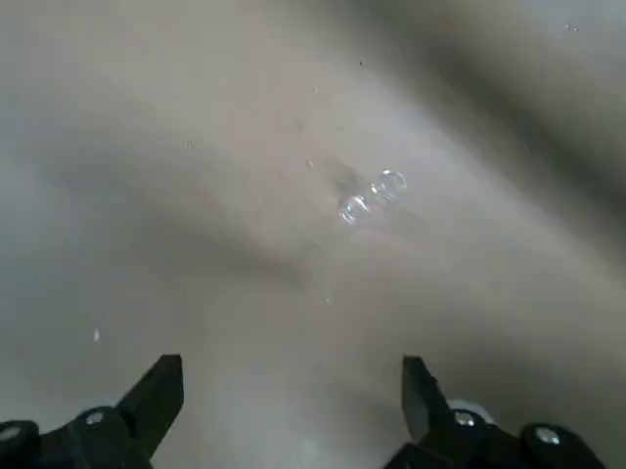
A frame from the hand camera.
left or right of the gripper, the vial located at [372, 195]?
Right
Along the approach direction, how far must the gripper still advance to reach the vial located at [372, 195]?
20.9 cm
